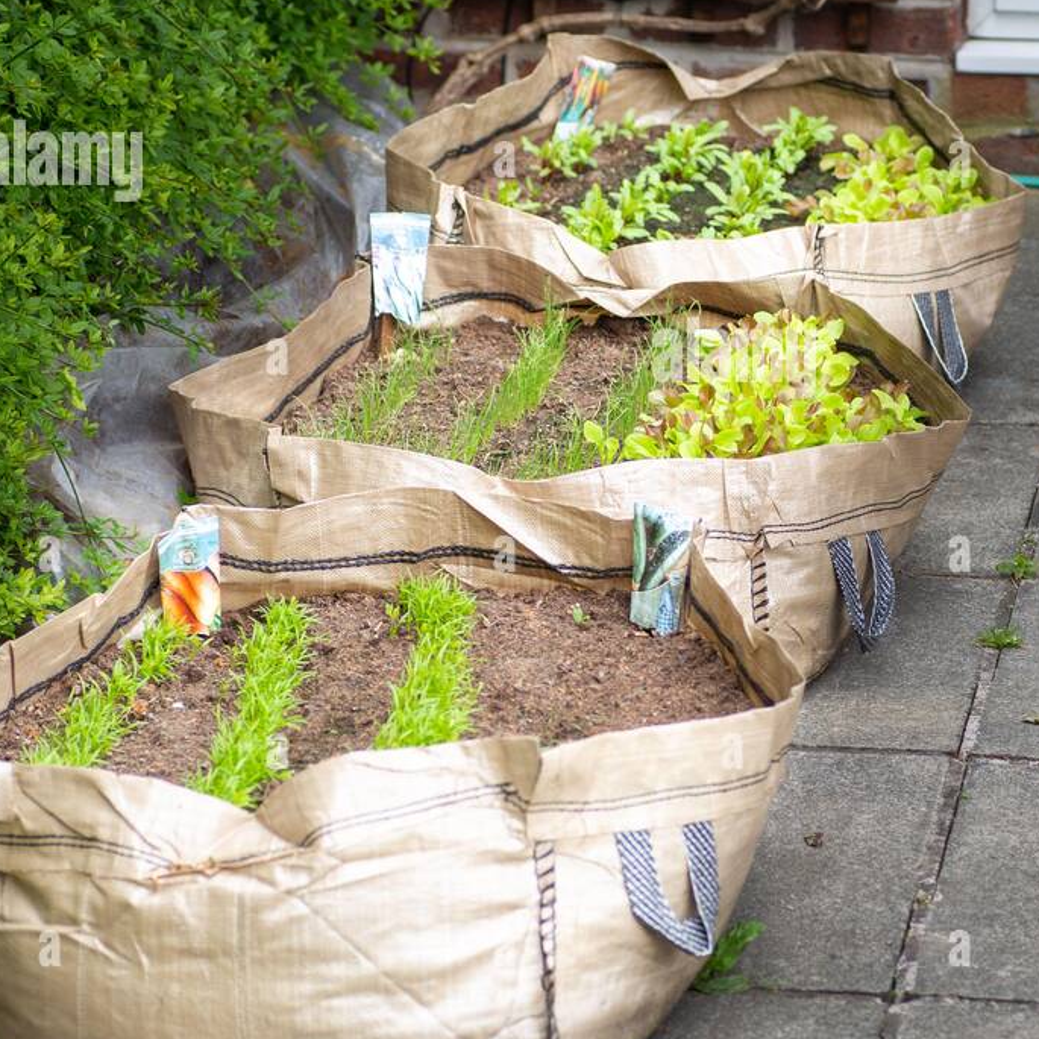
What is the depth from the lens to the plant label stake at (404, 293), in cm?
420.3
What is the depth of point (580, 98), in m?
5.086
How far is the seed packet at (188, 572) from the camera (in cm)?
322.7
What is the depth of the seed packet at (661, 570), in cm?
324.6
